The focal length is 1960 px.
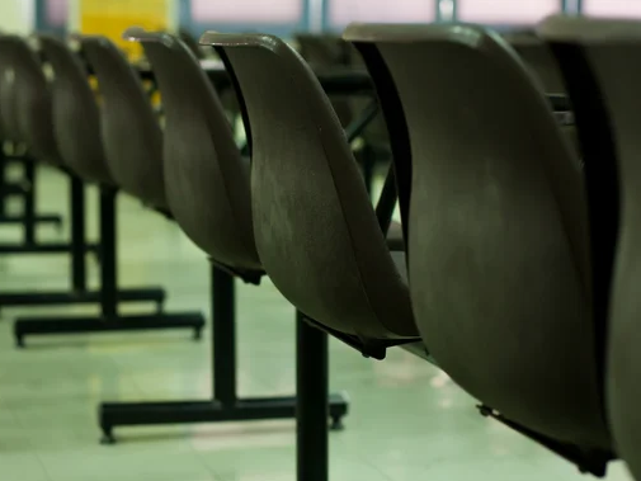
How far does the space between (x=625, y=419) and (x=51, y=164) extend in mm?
5003

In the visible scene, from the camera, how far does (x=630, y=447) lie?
145 cm

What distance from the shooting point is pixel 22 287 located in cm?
737

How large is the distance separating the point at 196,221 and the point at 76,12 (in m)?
12.0

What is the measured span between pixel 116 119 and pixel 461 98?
2811 millimetres

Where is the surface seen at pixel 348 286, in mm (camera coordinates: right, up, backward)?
(35, -58, -2491)

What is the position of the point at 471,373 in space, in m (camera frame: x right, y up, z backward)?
(0.15, -0.13, -1.94)

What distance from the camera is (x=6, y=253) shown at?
826 centimetres

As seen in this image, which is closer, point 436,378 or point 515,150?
point 515,150

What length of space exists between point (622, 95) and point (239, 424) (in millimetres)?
3247

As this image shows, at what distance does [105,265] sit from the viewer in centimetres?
596

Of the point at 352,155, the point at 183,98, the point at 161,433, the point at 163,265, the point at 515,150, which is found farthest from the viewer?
the point at 163,265

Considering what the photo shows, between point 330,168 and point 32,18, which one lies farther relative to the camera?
point 32,18

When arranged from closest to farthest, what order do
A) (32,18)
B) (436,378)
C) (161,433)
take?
(161,433) < (436,378) < (32,18)

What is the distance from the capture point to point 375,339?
2575 millimetres

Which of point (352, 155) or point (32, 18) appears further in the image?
point (32, 18)

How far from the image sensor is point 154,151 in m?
4.39

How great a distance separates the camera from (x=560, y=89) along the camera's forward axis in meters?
5.17

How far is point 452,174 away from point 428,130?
69 mm

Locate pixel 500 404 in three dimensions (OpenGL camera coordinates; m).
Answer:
(0.18, -0.16, -1.92)

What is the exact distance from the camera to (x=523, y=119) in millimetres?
1729

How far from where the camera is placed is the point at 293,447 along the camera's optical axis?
427 cm

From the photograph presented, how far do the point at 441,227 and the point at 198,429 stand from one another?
102 inches
